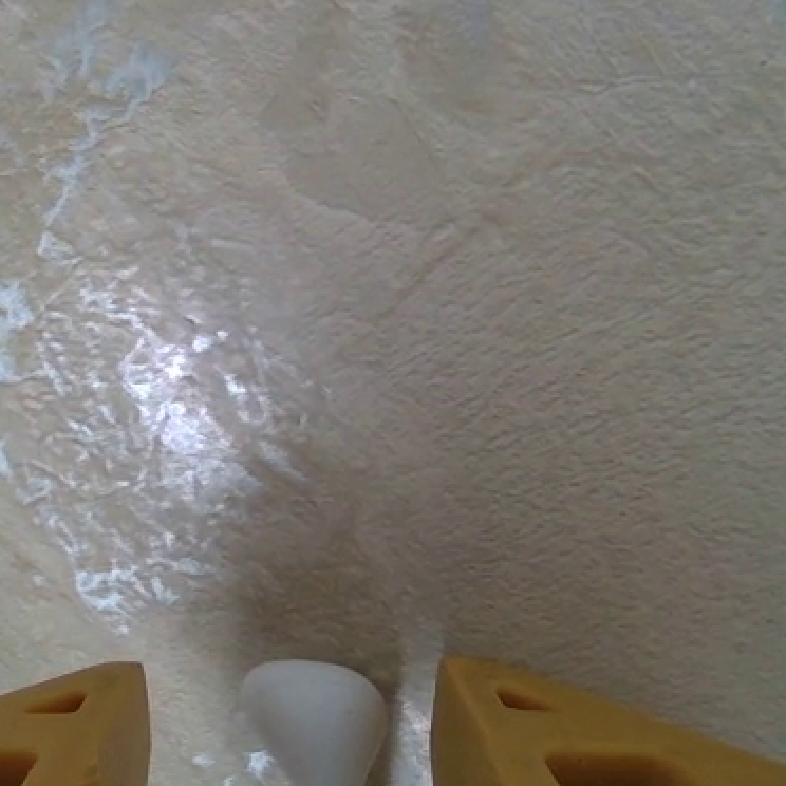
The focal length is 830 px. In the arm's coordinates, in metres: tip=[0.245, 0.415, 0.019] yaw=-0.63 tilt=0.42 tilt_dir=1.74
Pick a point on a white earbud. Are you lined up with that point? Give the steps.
White earbud: pixel (315, 742)
Going straight down, the gripper lands at: (292, 698)
Error right in the image ≈ 0.004 m
Error up in the image ≈ -0.002 m
Image right, in the arm's axes = (cos(yaw), sin(yaw)) = (cos(-0.63), sin(-0.63)) = (0.808, -0.589)
Image up, in the arm's axes = (-sin(yaw), cos(yaw)) = (0.589, 0.808)
Move = error right · image right + error up · image up = 0.004 · (0.808, -0.589) + (-0.002) · (0.589, 0.808) = (0.002, -0.004) m
New position = tip + move = (0.245, 0.415) + (0.002, -0.004) = (0.247, 0.411) m
Length of the move = √(0.002² + (-0.004)²) = 0.004 m
Lined up (within 0.02 m)? 0.004 < 0.02, so yes
